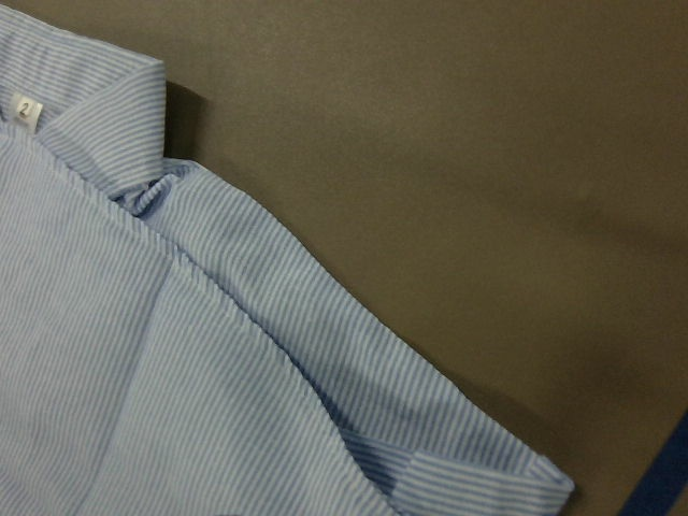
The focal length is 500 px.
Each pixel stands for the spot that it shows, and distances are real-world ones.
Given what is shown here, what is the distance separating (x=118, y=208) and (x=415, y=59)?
134 mm

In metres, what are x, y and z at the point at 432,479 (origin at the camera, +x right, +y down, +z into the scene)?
(0.029, 0.073, 0.163)

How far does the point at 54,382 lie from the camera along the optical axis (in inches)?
8.53

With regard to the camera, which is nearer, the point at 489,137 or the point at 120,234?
the point at 489,137

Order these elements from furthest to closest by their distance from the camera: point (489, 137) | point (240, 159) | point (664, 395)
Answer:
point (240, 159) → point (489, 137) → point (664, 395)

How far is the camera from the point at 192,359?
19.3cm

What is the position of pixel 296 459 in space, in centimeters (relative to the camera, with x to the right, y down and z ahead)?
(-1.7, 7.2, 17.5)

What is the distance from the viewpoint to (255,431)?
18.1 centimetres

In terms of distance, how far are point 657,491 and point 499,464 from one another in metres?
0.04

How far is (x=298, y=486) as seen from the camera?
0.570 ft

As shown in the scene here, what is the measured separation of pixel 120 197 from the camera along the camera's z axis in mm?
218

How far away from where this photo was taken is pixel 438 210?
17.5 centimetres

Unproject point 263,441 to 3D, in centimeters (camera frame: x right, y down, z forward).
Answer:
(-2.9, 6.7, 18.0)

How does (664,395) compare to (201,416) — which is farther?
(201,416)

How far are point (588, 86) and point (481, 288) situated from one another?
7.4 cm

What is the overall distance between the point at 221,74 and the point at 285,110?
0.04 m

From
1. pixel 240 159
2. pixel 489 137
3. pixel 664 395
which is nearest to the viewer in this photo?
pixel 664 395

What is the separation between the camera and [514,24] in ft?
0.56

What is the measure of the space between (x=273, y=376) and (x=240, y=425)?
2.2 centimetres

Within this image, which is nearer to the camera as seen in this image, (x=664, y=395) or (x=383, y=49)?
(x=664, y=395)

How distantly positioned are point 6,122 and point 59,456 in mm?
163

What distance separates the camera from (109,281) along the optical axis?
20.9 cm

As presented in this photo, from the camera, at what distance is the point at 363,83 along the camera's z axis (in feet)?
0.62
